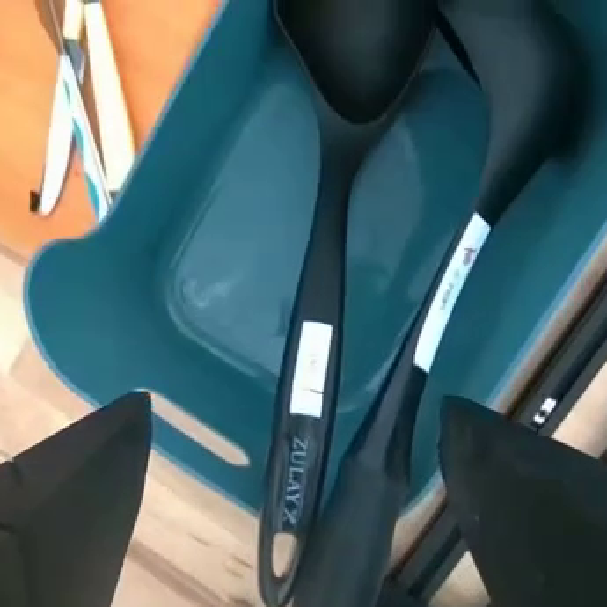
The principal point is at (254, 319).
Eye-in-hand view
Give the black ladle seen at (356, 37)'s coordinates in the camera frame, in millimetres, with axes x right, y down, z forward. (55, -145, 290)
